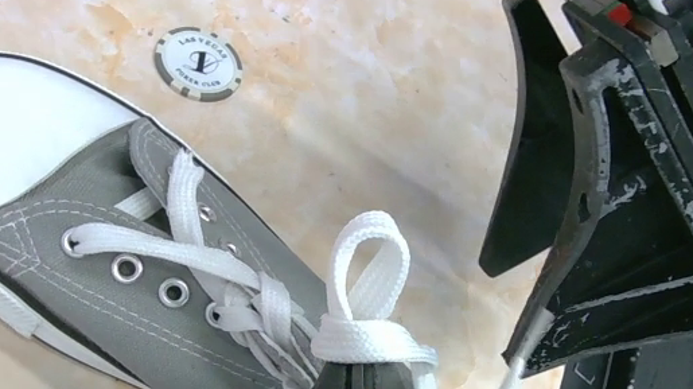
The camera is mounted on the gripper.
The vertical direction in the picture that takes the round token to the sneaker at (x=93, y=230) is down.
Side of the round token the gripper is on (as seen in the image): right
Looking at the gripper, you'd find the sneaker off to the left in this shot.
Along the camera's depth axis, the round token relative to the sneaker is farther.
